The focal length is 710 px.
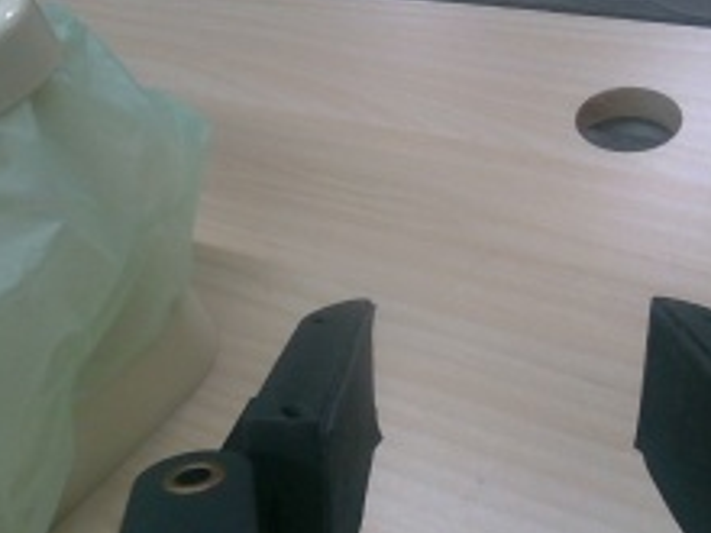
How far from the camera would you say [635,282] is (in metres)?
0.266

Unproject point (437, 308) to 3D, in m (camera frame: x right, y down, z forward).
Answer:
(0.034, 0.017, 0.283)

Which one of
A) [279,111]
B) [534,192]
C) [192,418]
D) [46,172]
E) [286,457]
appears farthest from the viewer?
[279,111]

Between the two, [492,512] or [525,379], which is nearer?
[492,512]

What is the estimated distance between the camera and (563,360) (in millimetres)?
252

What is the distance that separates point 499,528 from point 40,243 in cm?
15.5

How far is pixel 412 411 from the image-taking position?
0.835 ft

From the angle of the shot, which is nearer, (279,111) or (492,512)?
(492,512)

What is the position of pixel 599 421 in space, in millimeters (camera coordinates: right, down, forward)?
(85, 54, 233)

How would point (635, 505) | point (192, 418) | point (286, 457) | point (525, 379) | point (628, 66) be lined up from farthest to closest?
point (628, 66) → point (192, 418) → point (525, 379) → point (635, 505) → point (286, 457)

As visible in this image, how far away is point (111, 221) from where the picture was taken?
0.694ft

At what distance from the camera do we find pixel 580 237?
28.8cm

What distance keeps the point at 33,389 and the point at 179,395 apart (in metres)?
0.083

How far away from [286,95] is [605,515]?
0.288m

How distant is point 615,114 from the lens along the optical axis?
13.49 inches

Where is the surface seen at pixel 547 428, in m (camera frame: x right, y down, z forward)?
(0.067, 0.056, 0.236)

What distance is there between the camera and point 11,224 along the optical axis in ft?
0.588

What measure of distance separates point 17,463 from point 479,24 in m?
0.331

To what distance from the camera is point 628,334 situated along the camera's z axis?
252 mm

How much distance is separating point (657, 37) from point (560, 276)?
17.5 centimetres

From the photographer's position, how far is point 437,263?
0.979 feet

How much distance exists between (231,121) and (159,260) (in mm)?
181

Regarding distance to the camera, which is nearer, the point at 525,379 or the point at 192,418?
the point at 525,379
